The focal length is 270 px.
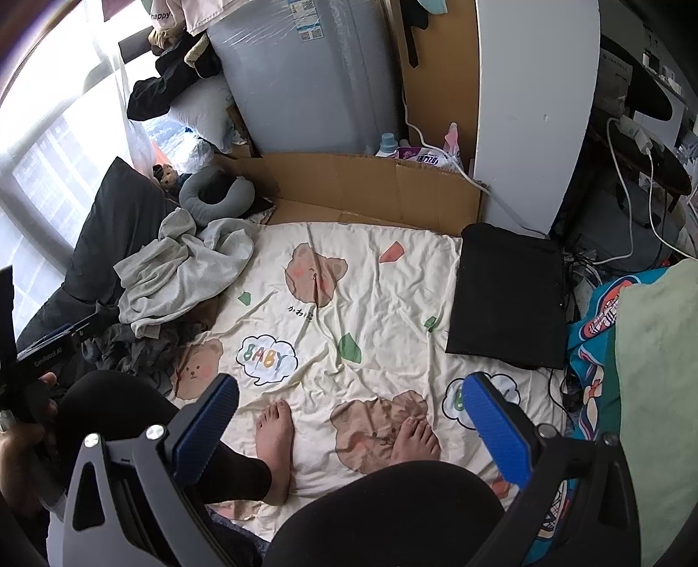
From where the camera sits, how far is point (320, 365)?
613mm

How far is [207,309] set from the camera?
2.467 feet

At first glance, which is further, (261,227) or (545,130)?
(261,227)

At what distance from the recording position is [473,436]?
460 mm

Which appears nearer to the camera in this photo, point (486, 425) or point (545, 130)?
point (486, 425)

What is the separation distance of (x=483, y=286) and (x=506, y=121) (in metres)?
0.375

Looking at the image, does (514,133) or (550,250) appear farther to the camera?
(550,250)

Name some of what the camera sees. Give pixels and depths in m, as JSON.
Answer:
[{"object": "folded black garment", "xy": [508, 297], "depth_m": 0.528}]

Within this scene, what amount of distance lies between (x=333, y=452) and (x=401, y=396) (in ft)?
0.630

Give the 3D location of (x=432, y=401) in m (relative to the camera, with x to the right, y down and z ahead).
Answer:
(0.171, 0.225, 0.516)

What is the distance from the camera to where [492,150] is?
18.37 inches

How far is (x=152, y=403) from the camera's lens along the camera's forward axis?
0.730 ft

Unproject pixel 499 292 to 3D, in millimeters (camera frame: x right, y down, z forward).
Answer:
(335, -8, 540)

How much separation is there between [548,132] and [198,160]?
1072 mm

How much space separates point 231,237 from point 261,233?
0.397 feet

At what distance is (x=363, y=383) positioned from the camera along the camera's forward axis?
1.875 ft

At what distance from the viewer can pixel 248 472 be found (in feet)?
1.173

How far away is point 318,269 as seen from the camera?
29.91 inches
